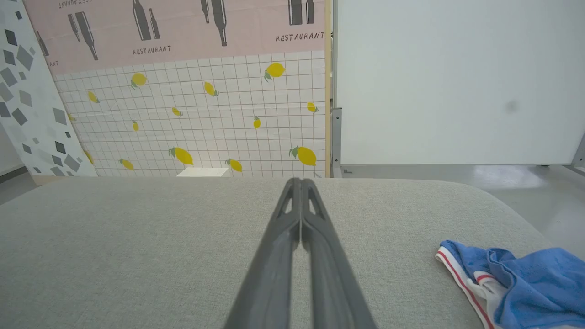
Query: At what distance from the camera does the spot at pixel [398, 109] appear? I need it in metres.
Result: 1.029 metres
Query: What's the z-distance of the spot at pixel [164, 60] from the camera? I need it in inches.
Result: 35.8 inches
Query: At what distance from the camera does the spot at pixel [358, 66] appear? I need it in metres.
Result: 0.982 metres
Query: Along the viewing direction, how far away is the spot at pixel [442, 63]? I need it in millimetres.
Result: 923 millimetres
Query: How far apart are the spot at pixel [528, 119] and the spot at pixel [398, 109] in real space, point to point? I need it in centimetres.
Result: 55.8 centimetres
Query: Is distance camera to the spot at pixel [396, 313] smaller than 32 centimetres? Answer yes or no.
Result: yes
